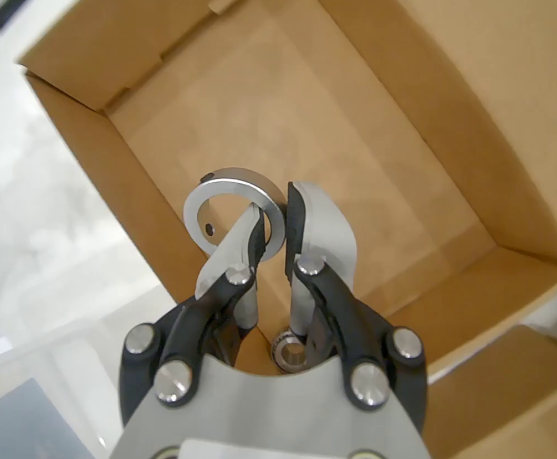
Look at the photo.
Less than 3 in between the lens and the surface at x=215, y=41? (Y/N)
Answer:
N
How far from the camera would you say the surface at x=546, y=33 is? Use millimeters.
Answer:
115 mm
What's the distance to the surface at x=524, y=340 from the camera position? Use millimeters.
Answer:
205 mm
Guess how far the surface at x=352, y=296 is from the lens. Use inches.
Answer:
3 in
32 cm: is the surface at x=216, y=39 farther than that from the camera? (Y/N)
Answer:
N
